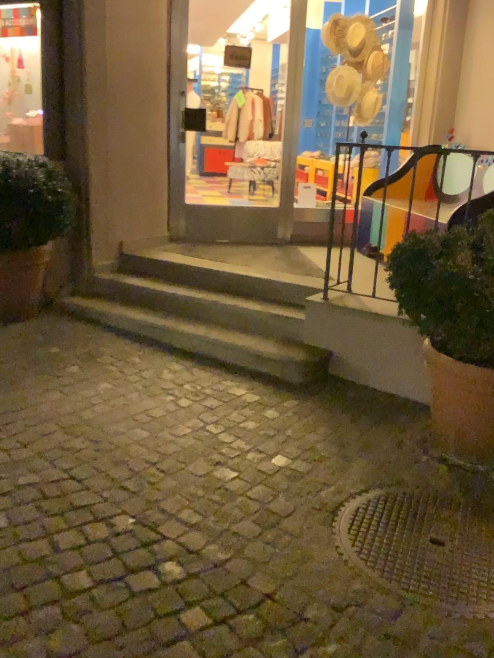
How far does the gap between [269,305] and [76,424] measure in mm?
1615

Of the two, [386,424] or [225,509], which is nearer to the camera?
[225,509]

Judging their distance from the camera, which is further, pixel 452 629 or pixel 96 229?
pixel 96 229

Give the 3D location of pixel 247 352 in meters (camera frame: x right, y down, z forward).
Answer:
(0.00, 0.13, 3.84)

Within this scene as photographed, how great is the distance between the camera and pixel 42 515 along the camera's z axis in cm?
233

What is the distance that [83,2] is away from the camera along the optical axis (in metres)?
4.28

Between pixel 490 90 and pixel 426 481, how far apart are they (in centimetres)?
329

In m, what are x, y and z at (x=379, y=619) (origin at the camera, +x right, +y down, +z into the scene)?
(0.39, 0.85, 1.97)

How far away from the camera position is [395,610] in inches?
79.1

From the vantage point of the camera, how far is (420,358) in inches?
114

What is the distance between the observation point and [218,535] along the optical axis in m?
2.31

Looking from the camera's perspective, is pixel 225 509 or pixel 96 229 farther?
pixel 96 229

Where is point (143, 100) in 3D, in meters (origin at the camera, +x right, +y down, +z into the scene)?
(-0.73, -1.61, 4.74)

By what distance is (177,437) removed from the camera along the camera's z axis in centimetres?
296

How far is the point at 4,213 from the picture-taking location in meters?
3.85

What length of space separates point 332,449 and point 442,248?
988mm

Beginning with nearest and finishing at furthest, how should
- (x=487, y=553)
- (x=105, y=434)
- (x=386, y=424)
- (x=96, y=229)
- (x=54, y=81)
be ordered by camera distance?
(x=487, y=553) → (x=105, y=434) → (x=386, y=424) → (x=54, y=81) → (x=96, y=229)

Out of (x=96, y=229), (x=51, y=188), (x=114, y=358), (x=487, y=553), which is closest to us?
(x=487, y=553)

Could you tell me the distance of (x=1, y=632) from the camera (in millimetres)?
1808

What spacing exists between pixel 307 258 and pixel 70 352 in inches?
76.6

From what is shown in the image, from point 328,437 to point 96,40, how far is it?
121 inches

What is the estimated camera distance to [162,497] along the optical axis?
250 cm

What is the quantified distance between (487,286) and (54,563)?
179 cm
